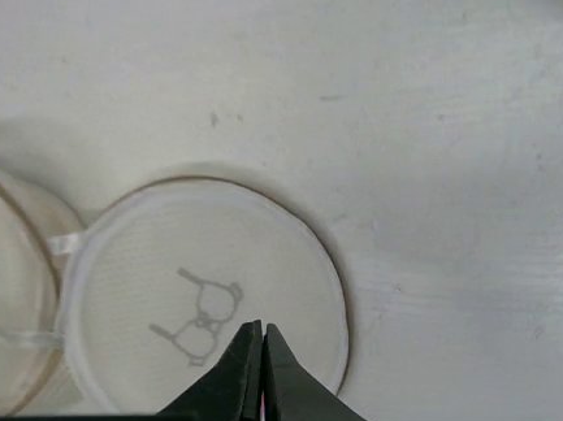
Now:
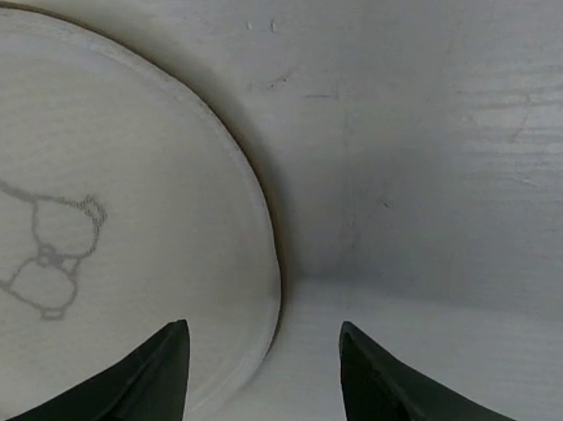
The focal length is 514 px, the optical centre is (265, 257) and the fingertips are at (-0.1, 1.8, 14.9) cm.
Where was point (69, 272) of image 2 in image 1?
[213, 332]
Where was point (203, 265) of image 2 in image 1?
[301, 329]
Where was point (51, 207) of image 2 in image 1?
[211, 288]
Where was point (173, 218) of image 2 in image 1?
[285, 298]
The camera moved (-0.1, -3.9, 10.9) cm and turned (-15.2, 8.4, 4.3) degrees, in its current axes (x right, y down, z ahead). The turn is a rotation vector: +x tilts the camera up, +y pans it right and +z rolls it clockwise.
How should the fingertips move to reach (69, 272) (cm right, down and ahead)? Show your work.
Match in image 1: (213, 332)
Lens distortion: small
With the camera's turn undone = (213, 332) rotated by (15.2, -8.4, -4.3) degrees = (136, 202)
Parallax in y = 202 - 272 = -70 px
Pixels from centre = 202 - 257 = -55 px
Depth = (focal length * move down - pixels from centre * move ahead) / parallax = (514 * (-3.9) - (-55) * 10.9) / (-70) = (-2004.6 - (-599.5)) / (-70) = -1405.1 / (-70) = 20.1 cm
Right of the camera = (x - centre x) * depth / focal length = (69 - 265) * 20.1 / 514 = -7.7 cm
Down from the camera = (y - centre y) * depth / focal length = (272 - 257) * 20.1 / 514 = 0.6 cm
From the fingertips = (right, down, depth) - fingertips = (-7.7, 0.6, 20.1) - (-0.1, 1.8, 14.9) = (-7.6, -1.2, 5.2) cm
If I closed now, would that point be between the fingertips? no
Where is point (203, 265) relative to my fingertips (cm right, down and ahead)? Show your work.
Match in image 1: (301, 329)
Lens distortion: small
With the camera's turn undone = (301, 329) rotated by (15.2, -8.4, -4.3) degrees = (225, 192)
Parallax in y = 192 - 265 = -73 px
Pixels from centre = 192 - 257 = -65 px
Depth = (focal length * move down - pixels from centre * move ahead) / parallax = (514 * (-3.9) - (-65) * 10.9) / (-73) = (-2004.6 - (-708.5)) / (-73) = -1296.1 / (-73) = 17.8 cm
Right of the camera = (x - centre x) * depth / focal length = (203 - 265) * 17.8 / 514 = -2.1 cm
Down from the camera = (y - centre y) * depth / focal length = (265 - 257) * 17.8 / 514 = 0.3 cm
From the fingertips = (right, down, depth) - fingertips = (-2.1, 0.3, 17.8) - (-0.1, 1.8, 14.9) = (-2.0, -1.5, 2.9) cm
If I closed now, would that point be between the fingertips? no
